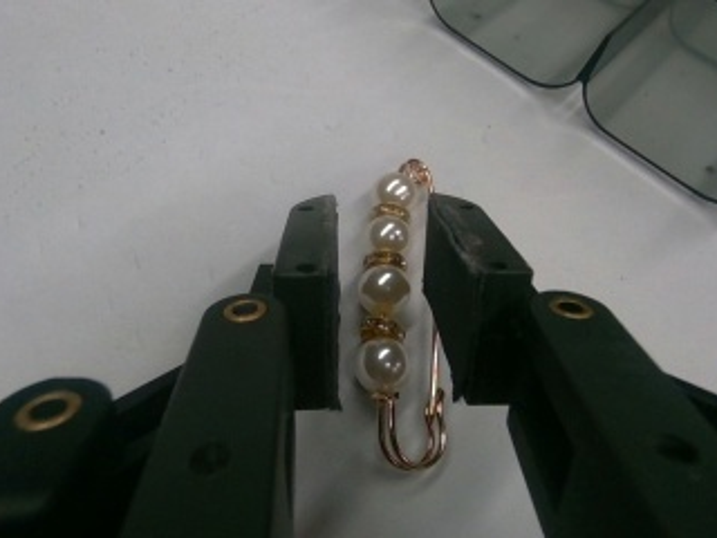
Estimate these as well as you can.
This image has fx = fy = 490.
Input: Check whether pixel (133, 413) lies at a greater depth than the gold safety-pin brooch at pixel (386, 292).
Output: No
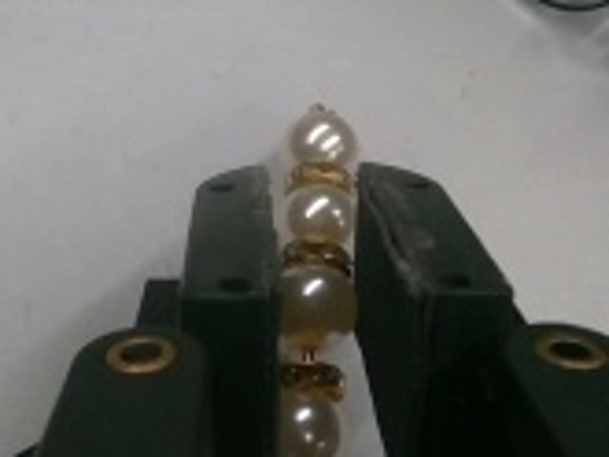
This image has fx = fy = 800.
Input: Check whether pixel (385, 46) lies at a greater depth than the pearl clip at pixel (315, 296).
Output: Yes
